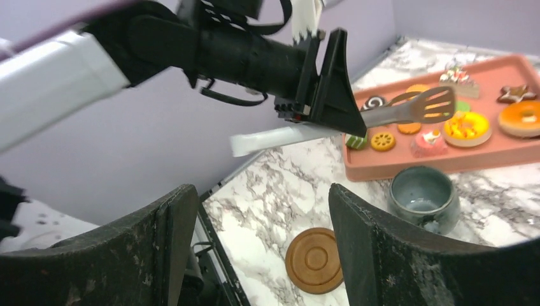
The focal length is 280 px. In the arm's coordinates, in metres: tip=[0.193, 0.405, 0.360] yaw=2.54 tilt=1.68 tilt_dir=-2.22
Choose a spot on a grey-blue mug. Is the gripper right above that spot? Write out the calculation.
Grey-blue mug: pixel (422, 199)
Spot straight below the gripper: below the picture
Gap right in the picture ≈ 0.126 m
Gap up in the picture ≈ 0.153 m
Picture right, in the arm's axes = (cos(yaw), sin(yaw)) = (cos(2.54), sin(2.54)) = (-0.824, 0.566)
Picture up, in the arm's axes = (-sin(yaw), cos(yaw)) = (-0.566, -0.824)
Move = gap right × picture right + gap up × picture up = 0.126 × (-0.824, 0.566) + 0.153 × (-0.566, -0.824) = (-0.190, -0.055) m
New position = tip + move = (0.193, 0.405) + (-0.190, -0.055) = (0.003, 0.350) m
Length of the move = √((-0.190)² + (-0.055)²) = 0.198 m
Lined up (within 0.02 m)? 0.198 ≥ 0.02, so no
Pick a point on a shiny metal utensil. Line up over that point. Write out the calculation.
Shiny metal utensil: pixel (430, 108)
Spot straight below the gripper: below the picture
Gap right in the picture ≈ 0.150 m
Gap up in the picture ≈ 0.177 m
Picture right, in the arm's axes = (cos(yaw), sin(yaw)) = (cos(2.54), sin(2.54)) = (-0.824, 0.566)
Picture up, in the arm's axes = (-sin(yaw), cos(yaw)) = (-0.566, -0.824)
Move = gap right × picture right + gap up × picture up = 0.150 × (-0.824, 0.566) + 0.177 × (-0.566, -0.824) = (-0.224, -0.061) m
New position = tip + move = (0.193, 0.405) + (-0.224, -0.061) = (-0.031, 0.344) m
Length of the move = √((-0.224)² + (-0.061)²) = 0.232 m
Lined up to begin with (within 0.02 m)? 0.232 ≥ 0.02, so no
